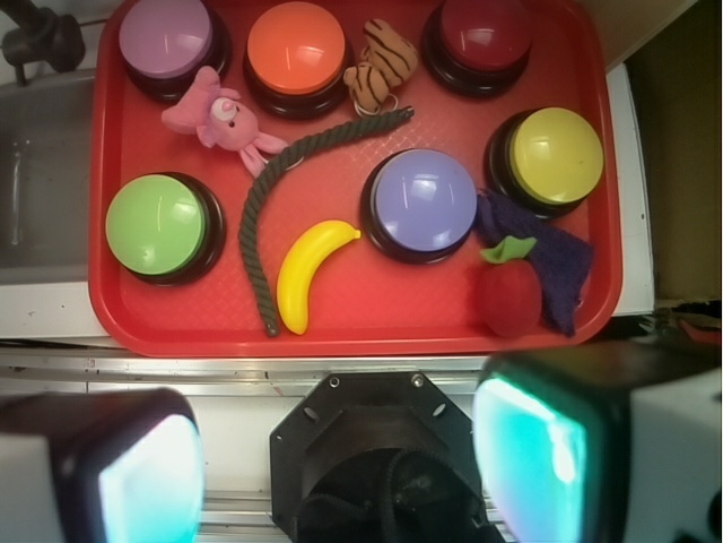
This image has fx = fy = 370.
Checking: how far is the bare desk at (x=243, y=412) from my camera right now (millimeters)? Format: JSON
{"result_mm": 283}

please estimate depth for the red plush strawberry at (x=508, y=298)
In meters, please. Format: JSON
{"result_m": 0.255}

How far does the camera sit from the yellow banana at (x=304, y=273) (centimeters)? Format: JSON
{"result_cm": 26.8}

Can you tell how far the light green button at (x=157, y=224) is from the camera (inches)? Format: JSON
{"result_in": 9.9}

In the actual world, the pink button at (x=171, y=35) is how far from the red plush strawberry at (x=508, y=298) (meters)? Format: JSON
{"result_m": 0.307}

